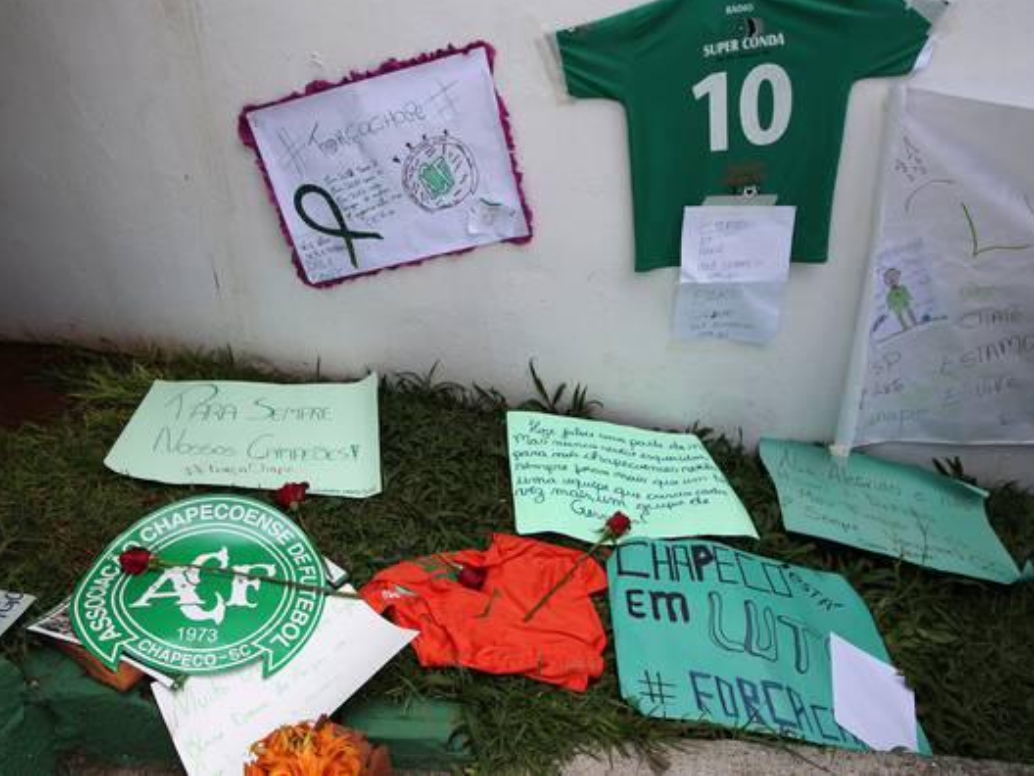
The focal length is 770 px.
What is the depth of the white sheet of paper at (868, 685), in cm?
196.0
